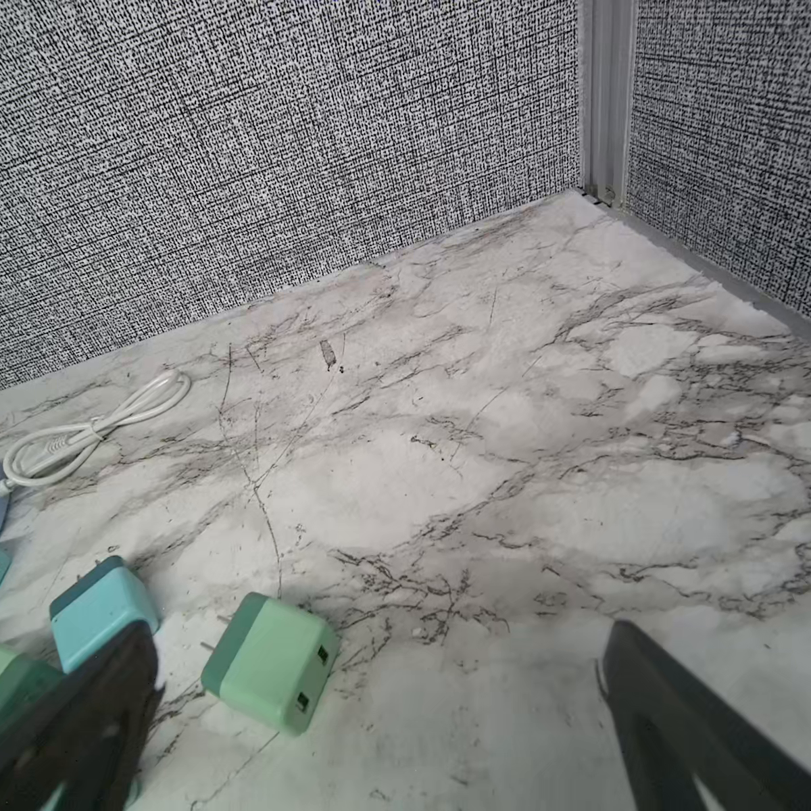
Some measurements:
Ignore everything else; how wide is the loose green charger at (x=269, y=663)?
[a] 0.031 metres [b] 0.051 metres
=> [b] 0.051 metres
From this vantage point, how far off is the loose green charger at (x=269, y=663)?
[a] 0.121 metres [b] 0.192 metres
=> [b] 0.192 metres
